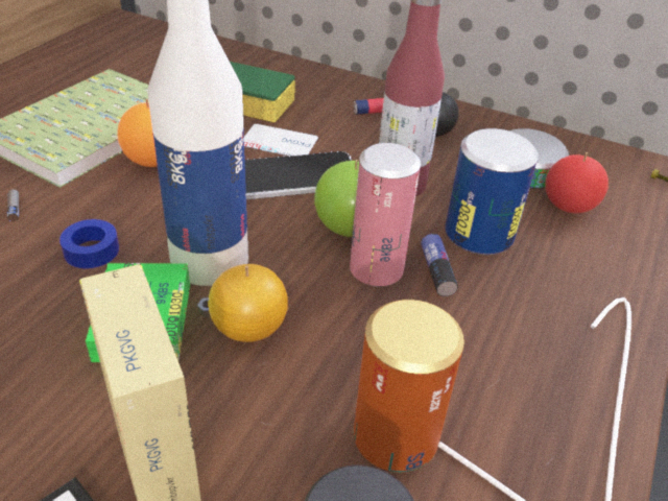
Question: Does the gap between the lens and the book @ (71, 127) exceed 2000 millimeters?
Answer: no

Question: Is the spot at (333, 366) or the spot at (534, 210) the nearer one?
Answer: spot at (333, 366)

Question: From the camera, how far is the can @ (383, 213) (mm)? Digits only.
Answer: 607

Question: Compute the depth of the battery @ (439, 265) in camera coordinates. Give it in mm. Digits only.
Answer: 668

Question: What's the distance to the phone @ (288, 173) from the camera position (mm)? Digits only.
Answer: 795

